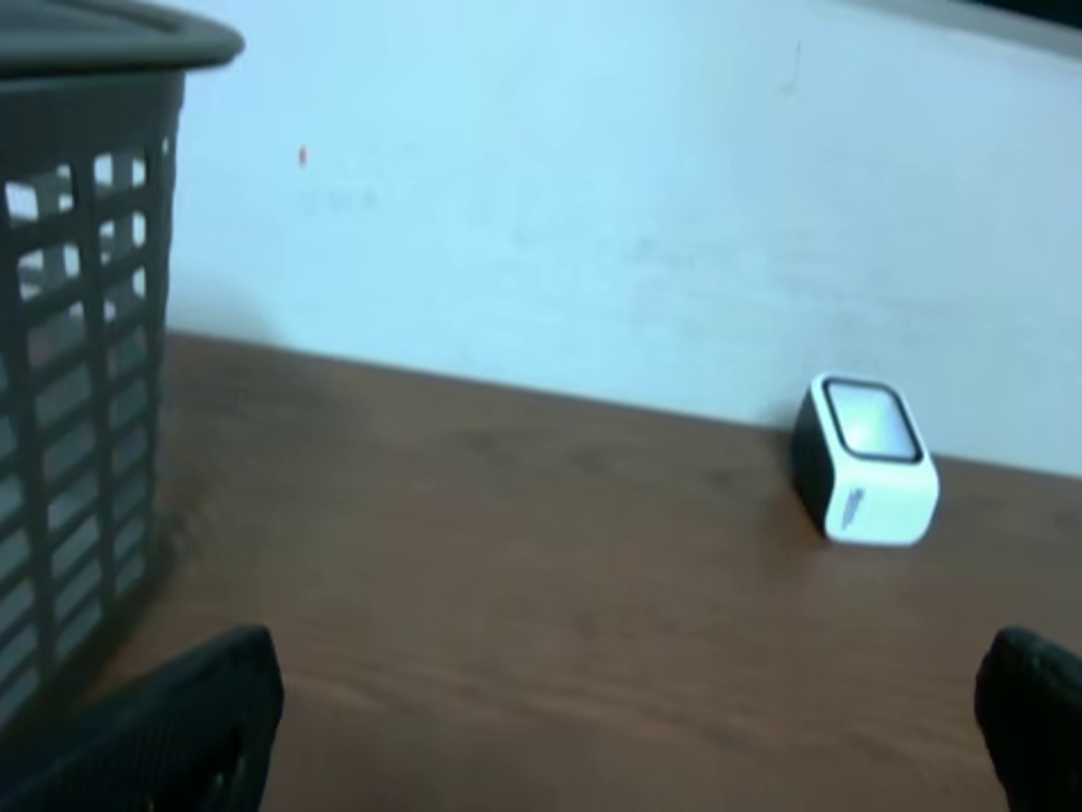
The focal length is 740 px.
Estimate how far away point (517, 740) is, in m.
0.362
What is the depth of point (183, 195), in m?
0.589
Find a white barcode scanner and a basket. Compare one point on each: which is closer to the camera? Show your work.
White barcode scanner: at (864, 474), depth ≈ 53.6 cm
Basket: at (39, 134), depth ≈ 20.0 cm
Comparison: 20.0 < 53.6
Answer: basket
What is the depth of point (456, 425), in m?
0.598
